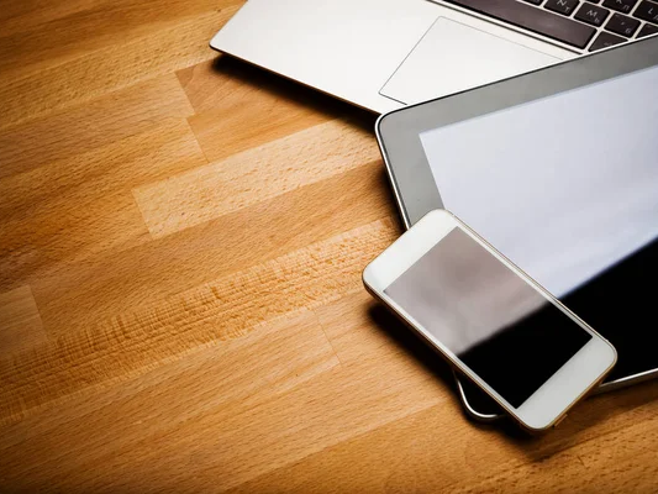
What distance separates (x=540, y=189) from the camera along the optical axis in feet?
1.62

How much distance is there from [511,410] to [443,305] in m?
0.08

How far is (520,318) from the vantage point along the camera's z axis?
454 millimetres

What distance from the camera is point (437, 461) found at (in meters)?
0.46

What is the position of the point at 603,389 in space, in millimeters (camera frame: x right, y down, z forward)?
(190, 99, 456)

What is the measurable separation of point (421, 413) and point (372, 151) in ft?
0.73

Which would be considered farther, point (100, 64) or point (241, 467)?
point (100, 64)

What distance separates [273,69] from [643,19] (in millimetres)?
319

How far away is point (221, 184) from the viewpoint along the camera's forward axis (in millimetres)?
560

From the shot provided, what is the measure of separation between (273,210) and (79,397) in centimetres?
21

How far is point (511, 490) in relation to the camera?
45cm

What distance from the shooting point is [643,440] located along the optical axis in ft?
1.51

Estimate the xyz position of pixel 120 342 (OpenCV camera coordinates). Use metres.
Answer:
(-0.16, 0.07, 0.51)

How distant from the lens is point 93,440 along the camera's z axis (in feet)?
1.58

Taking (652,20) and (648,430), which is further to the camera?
(652,20)

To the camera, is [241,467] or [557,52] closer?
[241,467]

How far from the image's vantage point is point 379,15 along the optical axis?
0.59m

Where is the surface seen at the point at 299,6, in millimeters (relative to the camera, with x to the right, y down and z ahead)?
(-27, -222, 605)

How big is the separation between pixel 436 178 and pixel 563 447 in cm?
21

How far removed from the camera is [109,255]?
538 millimetres

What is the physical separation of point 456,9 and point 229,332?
1.15 feet
